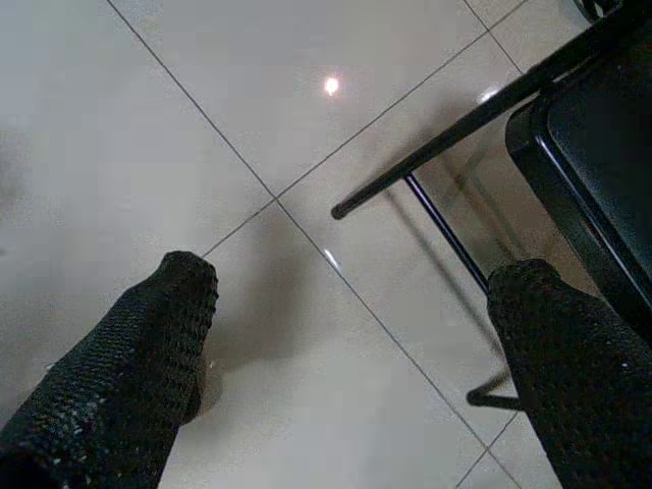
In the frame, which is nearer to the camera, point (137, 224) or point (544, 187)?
point (544, 187)

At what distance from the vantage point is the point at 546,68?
1.099ft

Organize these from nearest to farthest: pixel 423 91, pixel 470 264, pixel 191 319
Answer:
pixel 191 319 < pixel 470 264 < pixel 423 91

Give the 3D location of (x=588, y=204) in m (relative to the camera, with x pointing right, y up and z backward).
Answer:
(0.204, 0.028, -0.317)

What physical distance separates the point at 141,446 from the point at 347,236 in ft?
2.019

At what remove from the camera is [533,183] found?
1.128ft

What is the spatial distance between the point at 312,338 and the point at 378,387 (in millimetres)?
130

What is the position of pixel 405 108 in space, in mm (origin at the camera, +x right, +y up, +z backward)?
(143, 230, -721)

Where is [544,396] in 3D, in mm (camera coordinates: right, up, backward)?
(41, -29, -76)

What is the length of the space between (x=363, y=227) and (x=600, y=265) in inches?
15.25

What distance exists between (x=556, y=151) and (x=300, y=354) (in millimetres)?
446

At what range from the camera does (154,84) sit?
62.8 cm

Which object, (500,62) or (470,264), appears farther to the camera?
(500,62)

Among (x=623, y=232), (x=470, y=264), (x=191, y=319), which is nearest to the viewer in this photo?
(x=191, y=319)

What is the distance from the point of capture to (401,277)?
683mm

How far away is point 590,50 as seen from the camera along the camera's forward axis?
1.080 ft

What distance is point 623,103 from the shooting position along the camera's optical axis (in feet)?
1.060

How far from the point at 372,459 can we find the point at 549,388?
624mm

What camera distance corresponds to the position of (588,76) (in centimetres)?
32.5

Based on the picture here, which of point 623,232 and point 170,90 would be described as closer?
point 623,232

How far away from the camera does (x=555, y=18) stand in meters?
0.823

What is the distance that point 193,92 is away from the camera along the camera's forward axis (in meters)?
0.633
